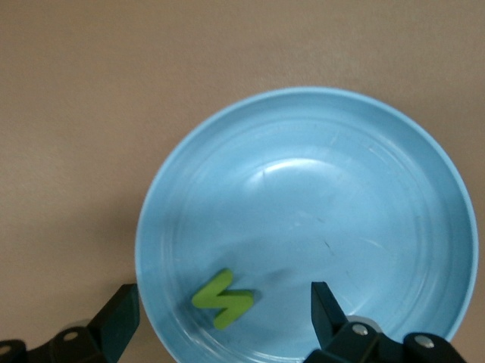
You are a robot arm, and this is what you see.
For the TCP to aim directly at the blue plate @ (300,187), the required in-plane correction is 0.047 m to the right and 0.054 m up.
Along the tool axis, the blue plate sits beyond the tool tip by 0.028 m.
